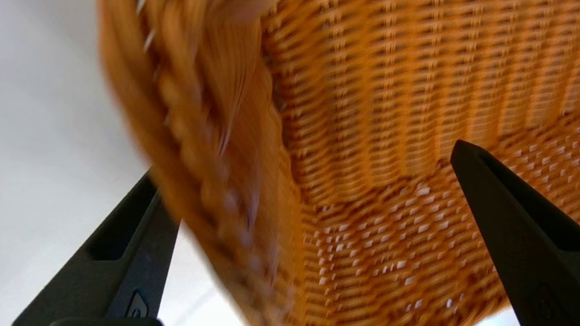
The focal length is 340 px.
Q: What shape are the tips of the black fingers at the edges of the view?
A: They taper towards narrow, slightly rounded tips.
Q: What's the distance from my viewpoint to pixel (3, 267) in cm? Roughly is fine. Just the number.
A: 17
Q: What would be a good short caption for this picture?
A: Close-up of a woven basket between gripper fingers
Q: distance from camera to pixel (333, 227) in cm? Roughly is fine. Just the number.
A: 20
Q: Is pixel (538, 40) in front of pixel (8, 134), as seen from the camera?
A: no
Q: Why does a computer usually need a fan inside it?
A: A fan moves hot air away from parts such as the processor so that they don't overheat.
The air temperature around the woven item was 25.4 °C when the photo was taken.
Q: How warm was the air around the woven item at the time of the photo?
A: It was 25.4 °C.
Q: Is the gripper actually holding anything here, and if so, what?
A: It seems to have the rim of a brown woven basket between its two dark fingers, though it's hard to tell if it's gripping it yet.
